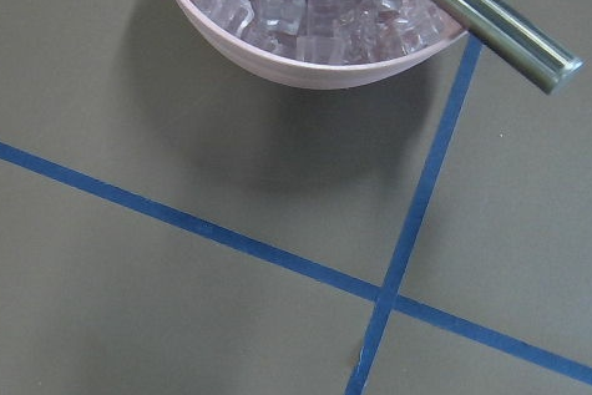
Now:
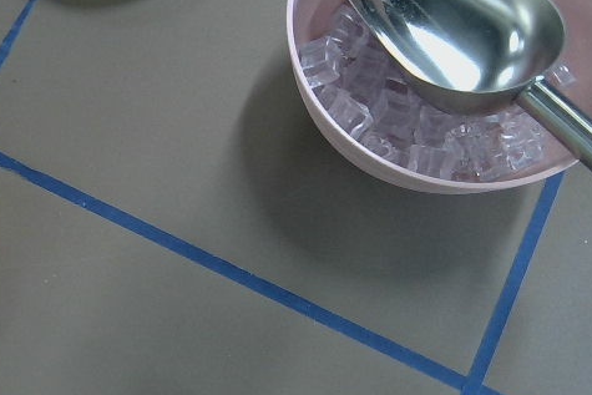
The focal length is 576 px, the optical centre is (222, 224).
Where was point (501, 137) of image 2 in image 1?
[396, 23]
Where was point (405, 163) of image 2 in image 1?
[293, 56]
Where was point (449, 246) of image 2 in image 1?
[356, 151]
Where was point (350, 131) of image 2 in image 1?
[233, 30]
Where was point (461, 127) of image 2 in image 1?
[349, 13]
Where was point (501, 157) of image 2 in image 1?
[395, 42]
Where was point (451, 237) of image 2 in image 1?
[359, 142]
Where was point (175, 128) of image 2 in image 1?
[55, 50]
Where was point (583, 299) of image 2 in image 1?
[501, 196]
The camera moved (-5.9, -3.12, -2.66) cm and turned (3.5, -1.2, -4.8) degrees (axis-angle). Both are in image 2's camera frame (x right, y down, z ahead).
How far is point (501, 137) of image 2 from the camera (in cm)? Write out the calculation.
Same point in image 1: (396, 23)
Lens distortion: small
Corrected for the turn = (396, 23) rotated by (-3.5, 1.2, 4.8) degrees = (421, 76)
Parallax in x = 421 - 501 = -80 px
Pixels from centre = 421 - 222 = 199 px
Depth = (focal length · move right - pixels from centre · move ahead) / parallax = (576 · (-5.9) - 199 · (-2.66)) / (-80) = (-3398.4 - (-529.34)) / (-80) = -2869.06 / (-80) = 35.9 cm
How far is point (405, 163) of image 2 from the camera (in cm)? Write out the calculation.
Same point in image 1: (293, 56)
Lens distortion: small
Corrected for the turn = (293, 56) rotated by (-3.5, 1.2, 4.8) degrees = (316, 100)
Parallax in x = 316 - 405 = -89 px
Pixels from centre = 316 - 222 = 94 px
Depth = (focal length · move right - pixels from centre · move ahead) / parallax = (576 · (-5.9) - 94 · (-2.66)) / (-89) = (-3398.4 - (-250.04)) / (-89) = -3148.36 / (-89) = 35.4 cm
